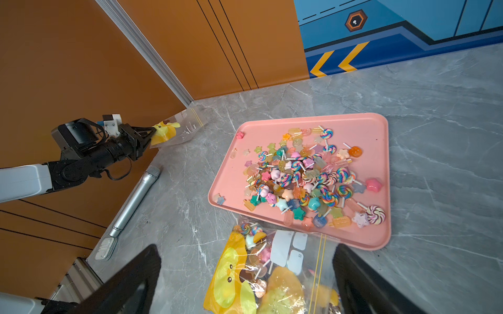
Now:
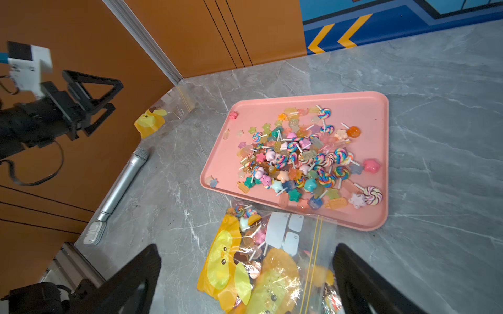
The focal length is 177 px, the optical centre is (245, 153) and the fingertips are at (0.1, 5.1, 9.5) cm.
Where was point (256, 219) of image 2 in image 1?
[262, 237]
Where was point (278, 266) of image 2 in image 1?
[282, 284]
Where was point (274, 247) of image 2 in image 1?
[278, 266]
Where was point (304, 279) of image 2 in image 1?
[308, 298]
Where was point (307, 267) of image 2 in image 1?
[311, 286]
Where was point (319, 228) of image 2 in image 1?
[323, 246]
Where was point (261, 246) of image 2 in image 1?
[267, 264]
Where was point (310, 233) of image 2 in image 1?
[314, 252]
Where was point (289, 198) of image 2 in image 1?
[294, 217]
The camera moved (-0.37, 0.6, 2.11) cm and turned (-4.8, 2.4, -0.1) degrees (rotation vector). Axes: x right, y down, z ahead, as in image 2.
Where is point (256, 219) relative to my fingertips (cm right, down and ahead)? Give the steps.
Match in image 1: (262, 237)
Lens distortion: small
Without the rotation = (262, 237) rotated by (4.8, -2.4, 0.1) degrees = (254, 219)
Parallax in x = 254 − 256 = -2 px, too small to triangulate
Depth ≈ 31.3 cm
Right of the camera ≈ 1.9 cm
Down from the camera ≈ 11.0 cm
From the fingertips = (right, down, depth) − fingertips = (1.9, 11.0, 31.3) − (0.1, 5.1, 9.5) = (1.8, 5.9, 21.8) cm
Would closing now pinch that exact spot? no
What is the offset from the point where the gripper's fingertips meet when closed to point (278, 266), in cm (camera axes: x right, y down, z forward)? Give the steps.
Match in image 1: (282, 284)
Lens distortion: small
Without the rotation = (282, 284) rotated by (4.8, -2.4, 0.1) degrees = (272, 262)
Parallax in x = 272 − 278 = -6 px, too small to triangulate
Depth ≈ 26.2 cm
Right of the camera ≈ 4.8 cm
Down from the camera ≈ 15.7 cm
From the fingertips = (right, down, depth) − fingertips = (4.8, 15.7, 26.2) − (0.1, 5.1, 9.5) = (4.7, 10.6, 16.7) cm
Would closing now pinch that exact spot? no
